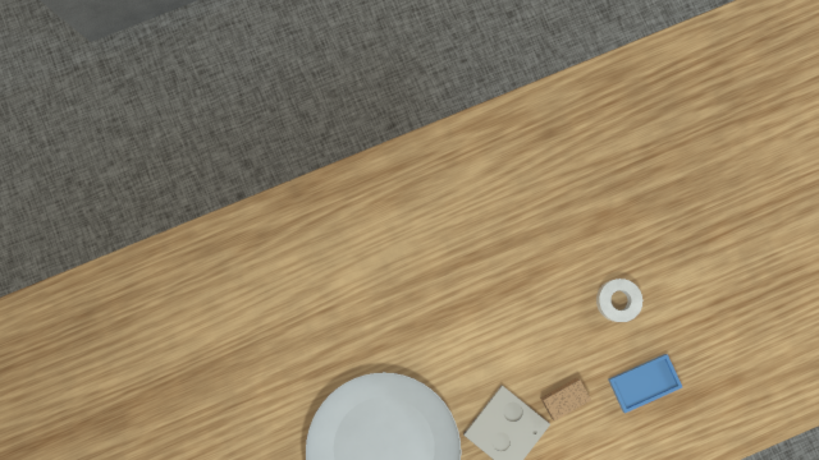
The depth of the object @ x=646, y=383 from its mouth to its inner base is 8 millimeters.
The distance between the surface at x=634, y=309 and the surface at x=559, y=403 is 185 millimeters.
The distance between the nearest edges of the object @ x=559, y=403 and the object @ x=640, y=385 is 41 millimeters.
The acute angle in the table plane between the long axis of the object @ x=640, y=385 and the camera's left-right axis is 23°.
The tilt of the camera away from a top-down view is 6°.
